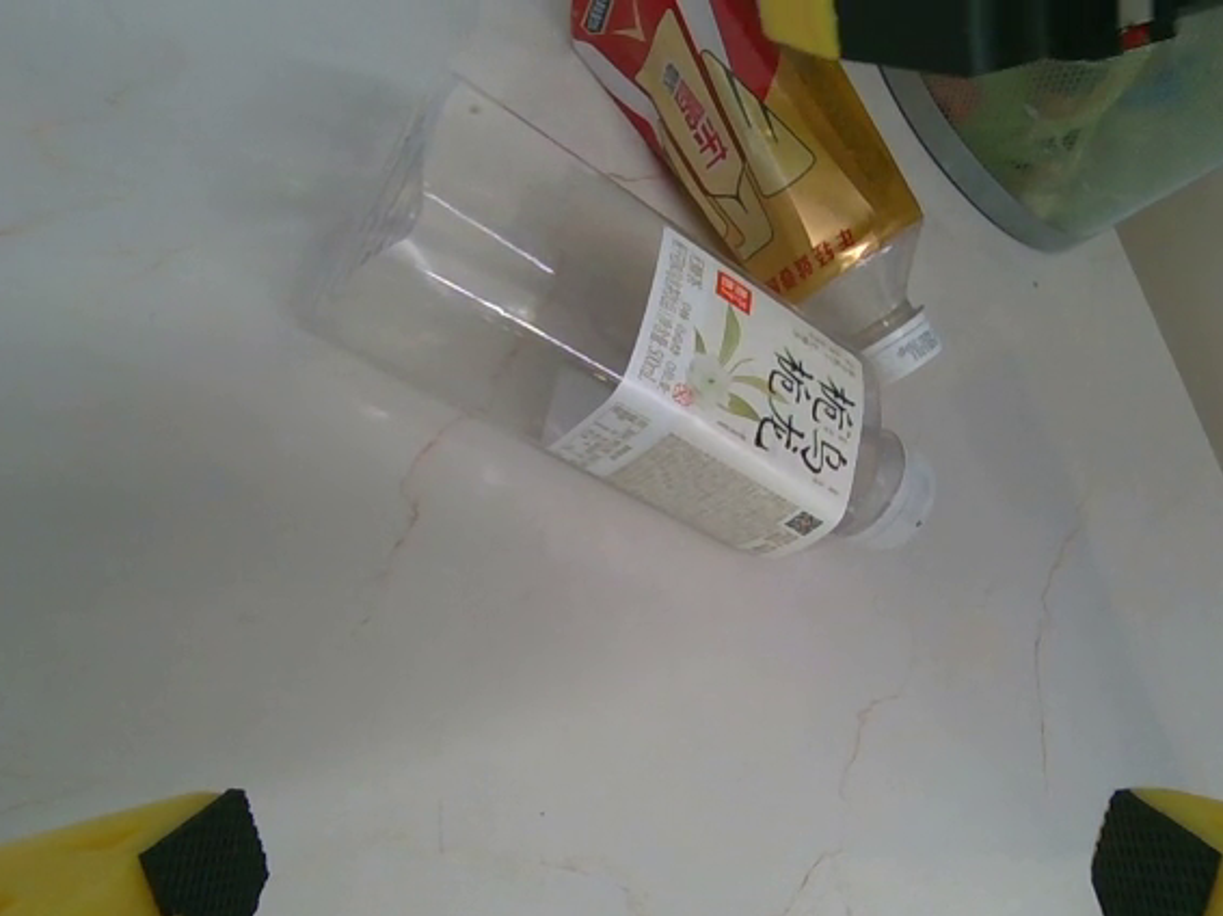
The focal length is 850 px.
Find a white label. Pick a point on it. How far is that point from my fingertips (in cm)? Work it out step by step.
Where the fingertips would meet: pixel (672, 833), depth ≈ 9.4 cm
White label: pixel (731, 426), depth ≈ 22.9 cm
Ahead = object depth - fingertip depth = 22.9 - 9.4 = 13.5 cm
Right of the fingertips ≈ 1.8 cm
Down from the fingertips ≈ -5.9 cm
Straight-line distance = √(ahead² + right² + down²) = √(13.5² + 1.8² + (-5.9)²) = 14.8 cm
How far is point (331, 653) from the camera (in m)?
0.20
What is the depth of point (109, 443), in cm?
18.3
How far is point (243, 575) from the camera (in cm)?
18.9
